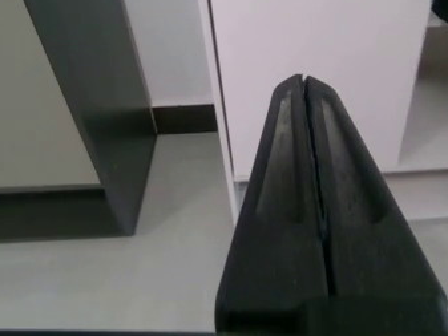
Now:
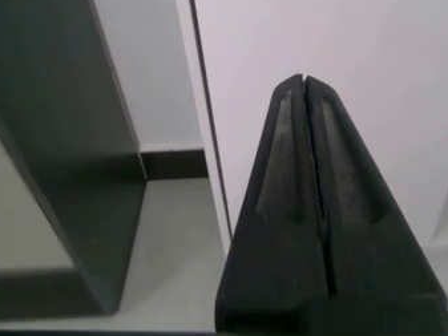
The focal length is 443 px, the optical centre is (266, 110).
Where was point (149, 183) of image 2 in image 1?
[159, 137]
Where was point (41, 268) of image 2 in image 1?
[73, 186]
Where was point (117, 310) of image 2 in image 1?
[134, 233]
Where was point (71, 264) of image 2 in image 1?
[98, 183]
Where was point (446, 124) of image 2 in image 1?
[400, 50]
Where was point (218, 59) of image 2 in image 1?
out of view
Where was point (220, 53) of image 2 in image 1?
out of view
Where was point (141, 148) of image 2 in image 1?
[152, 103]
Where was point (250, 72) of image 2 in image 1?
[245, 3]
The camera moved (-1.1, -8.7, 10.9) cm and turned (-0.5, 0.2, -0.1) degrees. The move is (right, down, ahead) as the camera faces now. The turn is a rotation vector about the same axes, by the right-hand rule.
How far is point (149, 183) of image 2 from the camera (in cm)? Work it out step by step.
In image 1: (159, 137)
Lens distortion: small
With the camera's turn undone = (159, 137) rotated by (0.5, -0.2, 0.1) degrees = (157, 133)
Disparity in y = 133 − 183 = -50 px
Pixels from centre = 133 − 110 = 23 px
Depth = (focal length × move down − pixels from centre × move ahead) / disparity = (443 × (-8.7) − 23 × 10.9) / (-50) = (-3854.1 − 250.7) / (-50) = -4104.8 / (-50) = 82.1 cm
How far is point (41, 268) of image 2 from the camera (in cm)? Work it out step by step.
In image 1: (73, 186)
Lens distortion: small
With the camera's turn undone = (73, 186) rotated by (0.5, -0.2, 0.1) degrees = (71, 182)
Disparity in y = 182 − 268 = -86 px
Pixels from centre = 182 − 110 = 72 px
Depth = (focal length × move down − pixels from centre × move ahead) / disparity = (443 × (-8.7) − 72 × 10.9) / (-86) = (-3854.1 − 784.8) / (-86) = -4638.9 / (-86) = 53.9 cm
